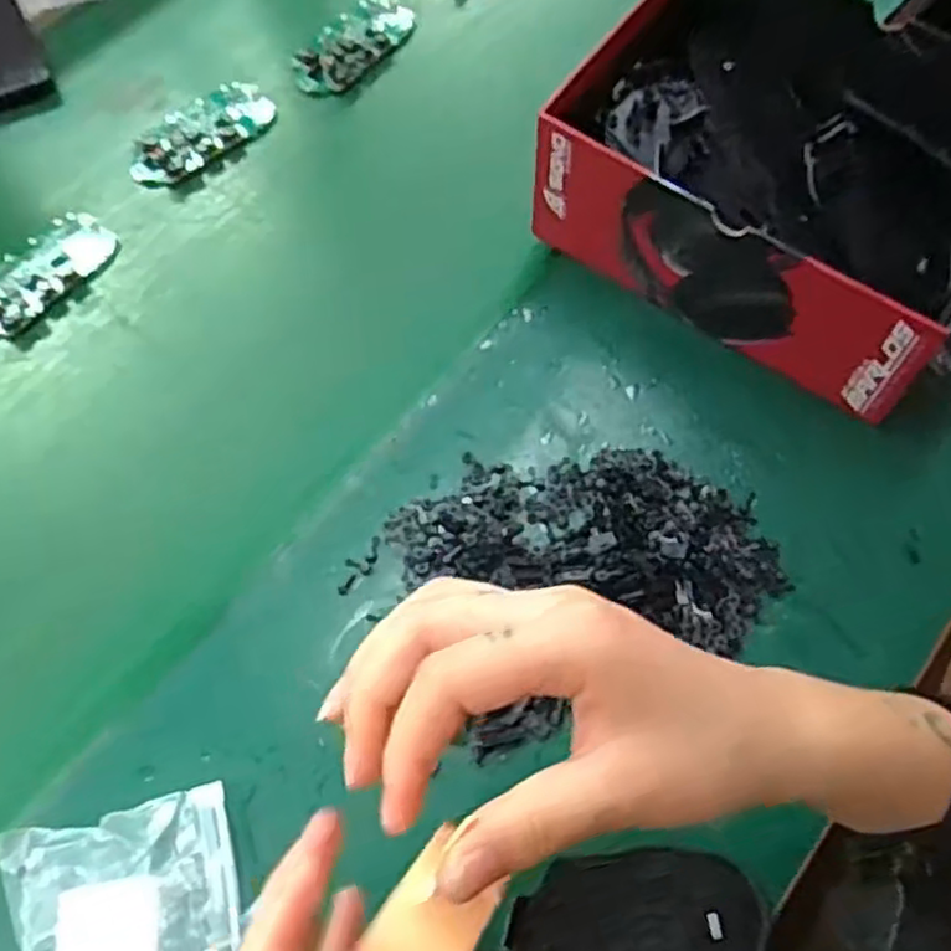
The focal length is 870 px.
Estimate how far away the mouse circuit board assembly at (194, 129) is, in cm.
56.6
